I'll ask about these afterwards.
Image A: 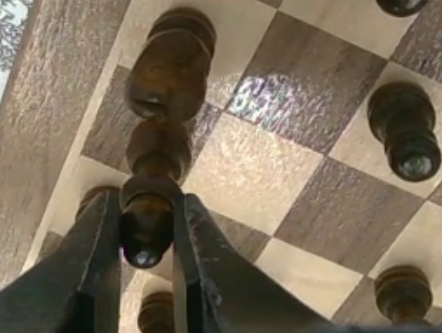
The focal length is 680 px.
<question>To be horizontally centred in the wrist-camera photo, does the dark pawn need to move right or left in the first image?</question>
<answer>left</answer>
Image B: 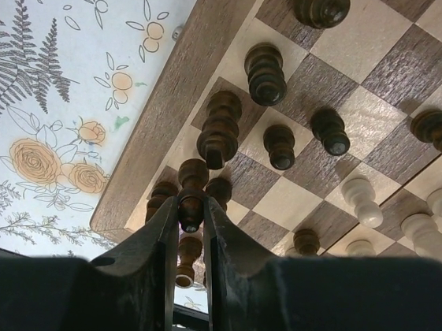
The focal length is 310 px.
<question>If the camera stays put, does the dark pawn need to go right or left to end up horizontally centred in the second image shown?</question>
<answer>left</answer>
